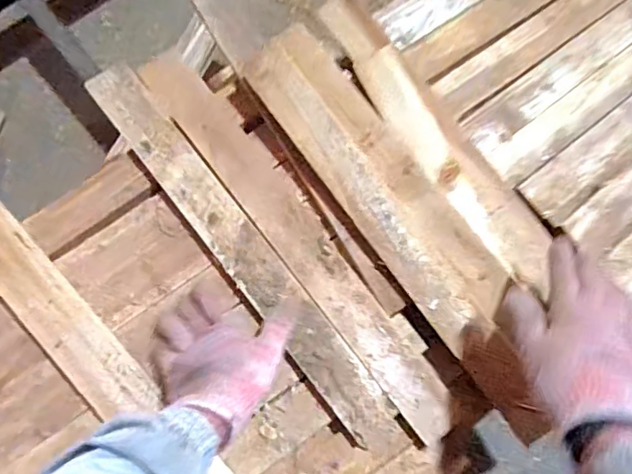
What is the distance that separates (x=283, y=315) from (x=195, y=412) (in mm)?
127

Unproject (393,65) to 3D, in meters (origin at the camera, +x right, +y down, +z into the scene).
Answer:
(0.091, -0.196, 0.582)

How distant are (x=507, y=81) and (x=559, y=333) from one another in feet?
1.163

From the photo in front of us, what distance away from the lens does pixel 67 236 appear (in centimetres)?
62.4

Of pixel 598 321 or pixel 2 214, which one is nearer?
pixel 598 321

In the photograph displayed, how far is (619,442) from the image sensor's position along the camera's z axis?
0.301 m

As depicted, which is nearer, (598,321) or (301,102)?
(598,321)

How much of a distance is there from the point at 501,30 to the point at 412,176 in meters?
0.242

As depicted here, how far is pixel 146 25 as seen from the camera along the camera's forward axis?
102.2 centimetres

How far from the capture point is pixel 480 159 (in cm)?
58.5

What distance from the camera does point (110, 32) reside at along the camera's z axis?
101.9 cm

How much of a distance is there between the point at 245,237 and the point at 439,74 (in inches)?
11.88

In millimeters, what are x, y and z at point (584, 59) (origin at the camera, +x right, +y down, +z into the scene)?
(344, -230, 607)

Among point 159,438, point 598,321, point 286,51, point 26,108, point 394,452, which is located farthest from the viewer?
point 26,108

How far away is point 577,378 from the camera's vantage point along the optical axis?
35.2cm

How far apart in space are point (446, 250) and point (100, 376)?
0.370 m

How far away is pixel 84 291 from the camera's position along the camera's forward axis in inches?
23.77

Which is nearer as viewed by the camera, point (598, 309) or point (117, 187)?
point (598, 309)

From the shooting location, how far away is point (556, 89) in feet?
1.978

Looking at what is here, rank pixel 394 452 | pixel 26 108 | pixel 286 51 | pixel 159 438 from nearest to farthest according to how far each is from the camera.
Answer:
pixel 159 438
pixel 394 452
pixel 286 51
pixel 26 108

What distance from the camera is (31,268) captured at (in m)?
0.593

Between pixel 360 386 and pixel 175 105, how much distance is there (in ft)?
1.224

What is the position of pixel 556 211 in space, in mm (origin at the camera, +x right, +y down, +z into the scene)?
(286, -31, 567)
